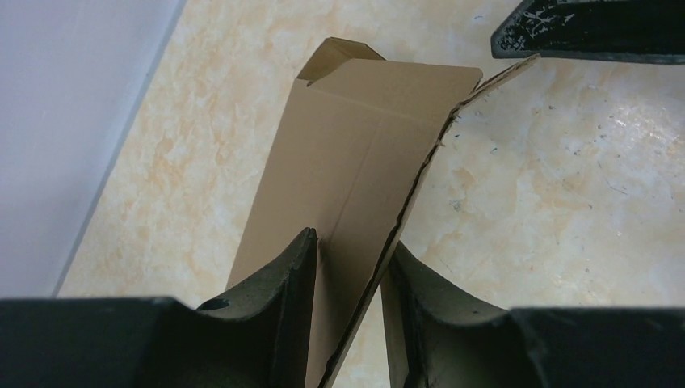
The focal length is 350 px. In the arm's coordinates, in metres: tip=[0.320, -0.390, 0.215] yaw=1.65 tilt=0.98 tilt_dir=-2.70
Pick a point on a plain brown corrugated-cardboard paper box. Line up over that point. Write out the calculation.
Plain brown corrugated-cardboard paper box: pixel (371, 107)
Going straight down, the gripper lands at: (348, 239)
Offset right in the picture ~ 0.013 m
Offset up in the picture ~ 0.054 m
Picture right, in the arm's axes = (cos(yaw), sin(yaw)) = (cos(1.65), sin(1.65)) = (-0.079, 0.997)
Picture up, in the arm's axes = (-sin(yaw), cos(yaw)) = (-0.997, -0.079)
Move = offset right * picture right + offset up * picture up = 0.013 * (-0.079, 0.997) + 0.054 * (-0.997, -0.079) = (-0.055, 0.009) m
Target = tip + move = (0.320, -0.390) + (-0.055, 0.009) = (0.265, -0.381) m
Length of the move = sqrt((-0.055)**2 + 0.009**2) = 0.056 m
Lined up to begin with (within 0.02 m)? 0.056 >= 0.02, so no
